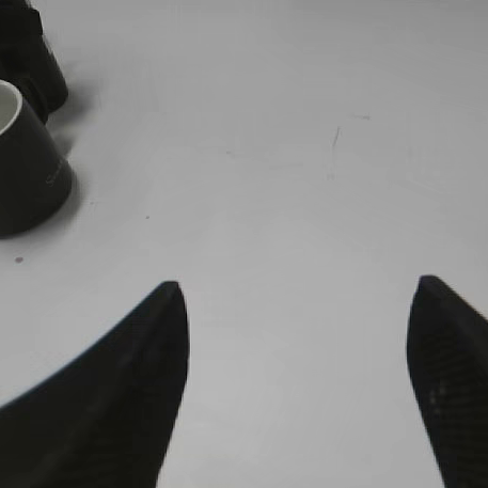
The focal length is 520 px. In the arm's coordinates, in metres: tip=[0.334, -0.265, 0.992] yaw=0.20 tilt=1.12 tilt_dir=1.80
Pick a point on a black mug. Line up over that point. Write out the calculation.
Black mug: at (17, 180)
Going straight down, the gripper lands: below the image
Offset right in the image ≈ -0.209 m
Offset up in the image ≈ 0.207 m
Image right, in the arm's axes = (cos(yaw), sin(yaw)) = (cos(0.20), sin(0.20)) = (0.980, 0.199)
Image up, in the arm's axes = (-sin(yaw), cos(yaw)) = (-0.199, 0.980)
Move = offset right × image right + offset up × image up = -0.209 × (0.980, 0.199) + 0.207 × (-0.199, 0.980) = (-0.246, 0.161) m
Target = tip + move = (0.334, -0.265) + (-0.246, 0.161) = (0.088, -0.104) m
Distance to move = √((-0.246)² + 0.161²) = 0.294 m
Lined up to begin with (within 0.02 m)? 0.294 ≥ 0.02, so no
